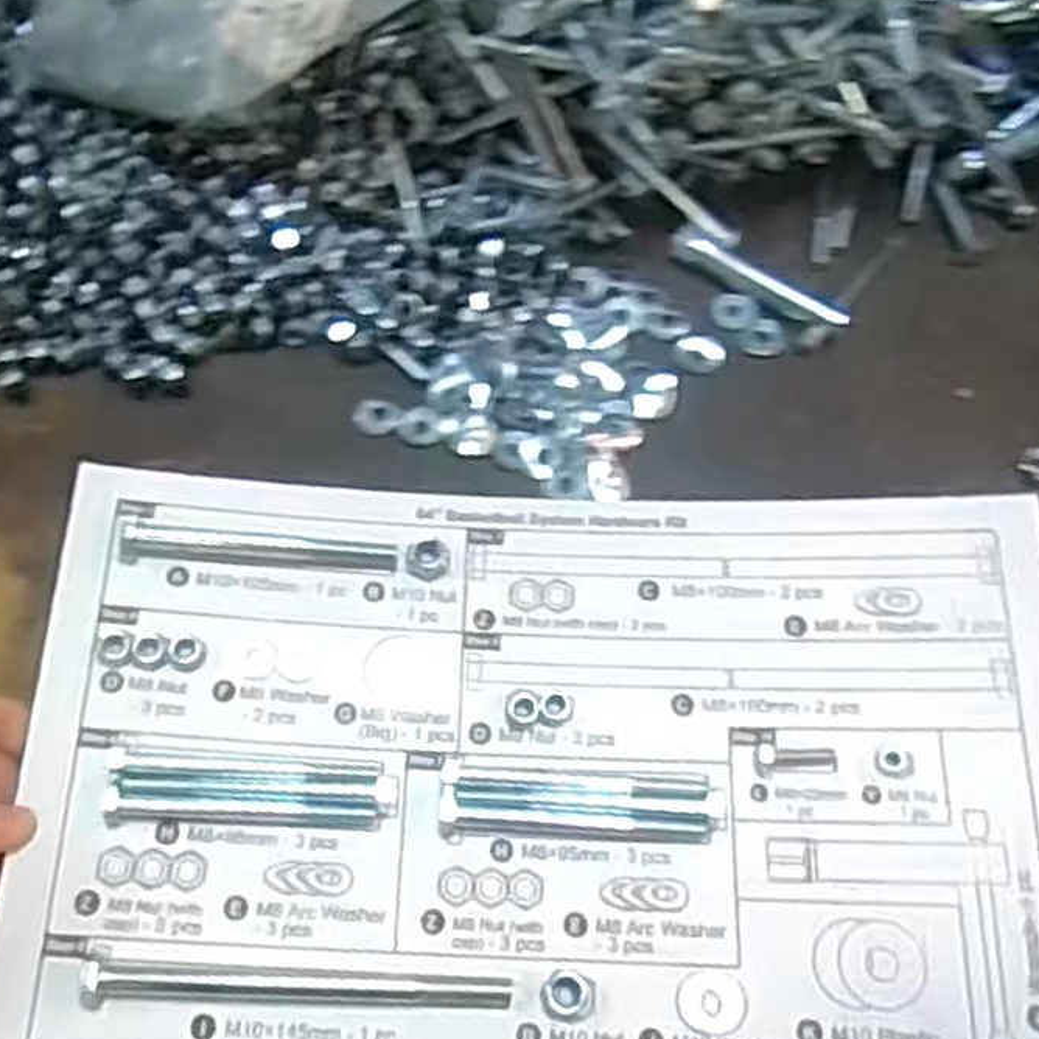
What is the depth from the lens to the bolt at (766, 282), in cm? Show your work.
Opposite edges: (672, 236), (845, 327)
Physical span across the view ≈ 9.3 cm
Span in pixels = √((845 - 672)² + (327 - 236)²) = 195 px
Focal length ≈ 1140 px
Distance from the camera = focal length × physical span / span in pixels = 1140 × 9.3 / 195 = 54.4 cm
